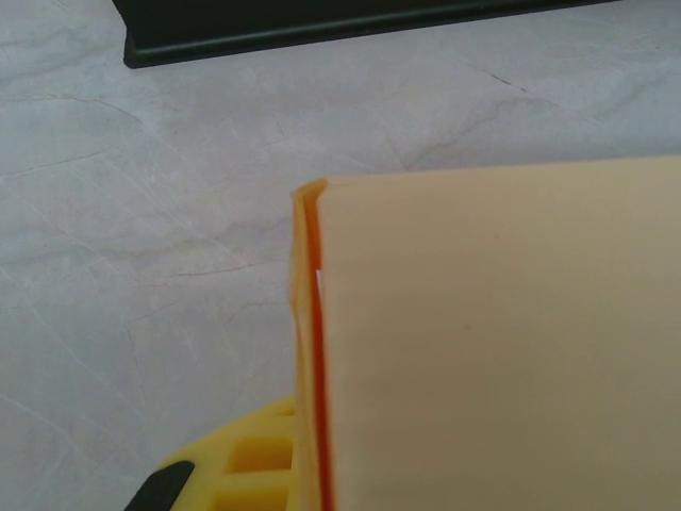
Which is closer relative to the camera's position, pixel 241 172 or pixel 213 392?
pixel 213 392

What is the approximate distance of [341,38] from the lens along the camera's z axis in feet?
0.658

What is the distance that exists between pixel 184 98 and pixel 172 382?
125mm

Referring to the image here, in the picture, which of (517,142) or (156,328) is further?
(517,142)

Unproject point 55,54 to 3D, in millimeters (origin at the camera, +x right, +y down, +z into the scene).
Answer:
(-138, -100, 204)

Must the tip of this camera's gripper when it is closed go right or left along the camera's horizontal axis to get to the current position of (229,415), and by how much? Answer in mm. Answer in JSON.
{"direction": "left", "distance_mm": 33}

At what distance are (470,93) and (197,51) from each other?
0.128 m

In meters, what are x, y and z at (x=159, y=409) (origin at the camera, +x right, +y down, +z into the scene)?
(-0.055, 0.048, 0.130)

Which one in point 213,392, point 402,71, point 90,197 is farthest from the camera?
point 402,71

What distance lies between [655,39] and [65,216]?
0.885 feet

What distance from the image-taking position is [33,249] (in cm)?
15.6

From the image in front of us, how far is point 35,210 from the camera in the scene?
0.164 meters

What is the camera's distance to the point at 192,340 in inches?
5.47

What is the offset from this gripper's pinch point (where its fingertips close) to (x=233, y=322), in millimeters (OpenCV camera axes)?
(-35, -13, 48)

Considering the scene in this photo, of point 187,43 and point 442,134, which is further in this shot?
point 187,43

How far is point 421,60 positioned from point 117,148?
0.463ft

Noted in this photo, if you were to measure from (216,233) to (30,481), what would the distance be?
94mm

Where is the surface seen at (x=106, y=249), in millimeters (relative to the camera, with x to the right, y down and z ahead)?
(-85, -3, 155)

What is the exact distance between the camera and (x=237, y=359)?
13.6 cm

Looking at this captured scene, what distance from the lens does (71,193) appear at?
0.167 m

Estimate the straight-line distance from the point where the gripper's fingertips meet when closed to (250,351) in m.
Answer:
0.052

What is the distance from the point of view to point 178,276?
149 mm

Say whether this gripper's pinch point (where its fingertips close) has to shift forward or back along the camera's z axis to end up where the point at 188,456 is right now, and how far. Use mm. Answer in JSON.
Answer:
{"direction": "back", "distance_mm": 29}

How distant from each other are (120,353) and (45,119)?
0.120 meters

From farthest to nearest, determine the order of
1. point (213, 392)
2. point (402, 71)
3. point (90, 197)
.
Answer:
point (402, 71), point (90, 197), point (213, 392)

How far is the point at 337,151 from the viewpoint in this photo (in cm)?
17.1

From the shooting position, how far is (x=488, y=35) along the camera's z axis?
0.198 meters
